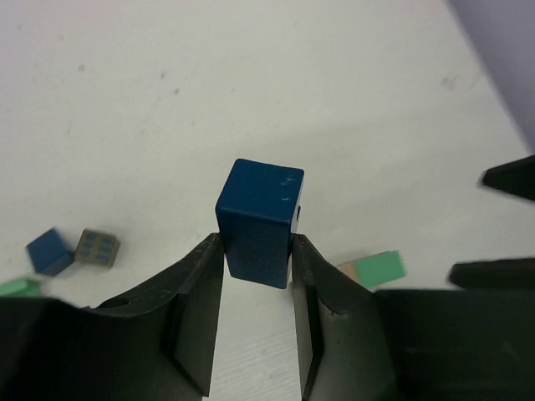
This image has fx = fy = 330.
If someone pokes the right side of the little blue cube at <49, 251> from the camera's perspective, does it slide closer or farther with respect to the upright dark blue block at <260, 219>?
farther
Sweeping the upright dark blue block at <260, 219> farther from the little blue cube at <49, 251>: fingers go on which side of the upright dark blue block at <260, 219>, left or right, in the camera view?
left
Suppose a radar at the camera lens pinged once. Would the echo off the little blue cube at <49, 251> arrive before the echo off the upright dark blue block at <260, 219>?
no
